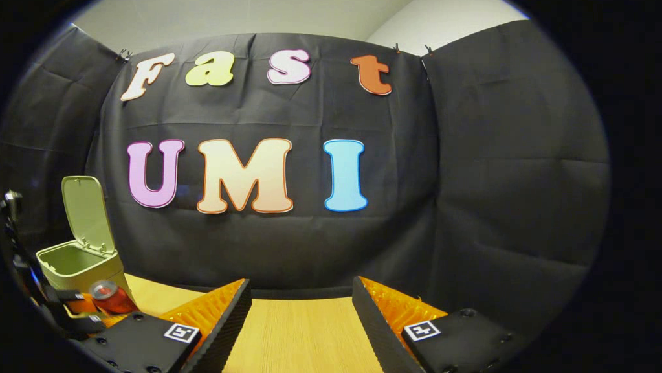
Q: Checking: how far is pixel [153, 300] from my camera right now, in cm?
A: 39.0 cm
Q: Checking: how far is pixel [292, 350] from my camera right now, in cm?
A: 34.0 cm
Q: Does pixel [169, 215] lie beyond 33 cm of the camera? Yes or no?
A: yes
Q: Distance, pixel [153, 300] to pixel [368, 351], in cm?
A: 64.4 cm
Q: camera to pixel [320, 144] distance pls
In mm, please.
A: 711 mm
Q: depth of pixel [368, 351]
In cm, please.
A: 34.1 cm
